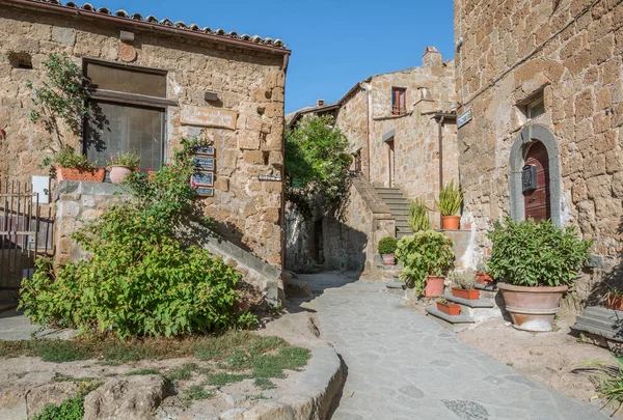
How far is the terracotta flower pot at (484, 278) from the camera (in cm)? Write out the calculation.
Endpoints: (475, 279), (492, 279)
True size ≈ 26.5 cm
Size in the image = 492 - 475 = 17 px
Focal length ≈ 410 px
Distance = focal length × true size / size in the image = 410 × 26.5 / 17 = 639.1 cm
